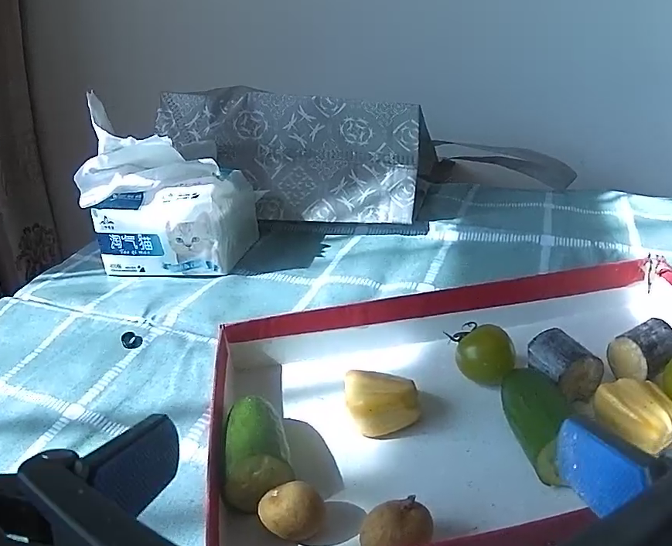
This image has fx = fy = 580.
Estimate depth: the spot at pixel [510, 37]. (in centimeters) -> That's 72.7 centimeters.
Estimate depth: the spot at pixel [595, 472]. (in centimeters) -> Roughly 11.1 centimeters from the viewpoint.
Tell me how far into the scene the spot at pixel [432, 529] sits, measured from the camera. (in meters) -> 0.219 meters from the camera.
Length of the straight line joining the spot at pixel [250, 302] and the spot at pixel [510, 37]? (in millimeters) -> About 538 millimeters apart.
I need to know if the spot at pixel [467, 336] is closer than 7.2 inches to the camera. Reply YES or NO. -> NO
